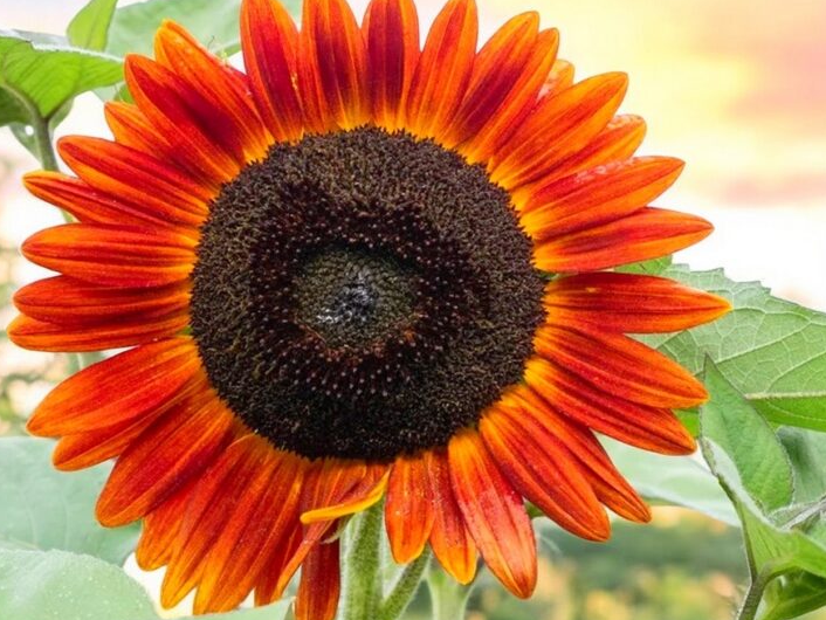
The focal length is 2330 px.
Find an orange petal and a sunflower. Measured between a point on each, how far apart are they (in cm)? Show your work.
Orange petal: pixel (630, 303), depth ≈ 42.1 cm
Sunflower: pixel (362, 300), depth ≈ 43.2 cm
Gap in the image plane ≈ 4.8 cm
Depth gap = 43.2 - 42.1 = 1.1 cm
Distance = sqrt(gap in the image plane^2 + depth gap^2) = sqrt(4.8^2 + 1.1^2) = 4.9 cm
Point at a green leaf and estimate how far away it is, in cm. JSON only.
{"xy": [14, 57], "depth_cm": 48.1}
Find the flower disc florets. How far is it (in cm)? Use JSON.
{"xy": [363, 295], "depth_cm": 43.3}
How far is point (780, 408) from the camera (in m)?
0.450
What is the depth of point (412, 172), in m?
0.438
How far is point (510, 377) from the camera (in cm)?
43.1
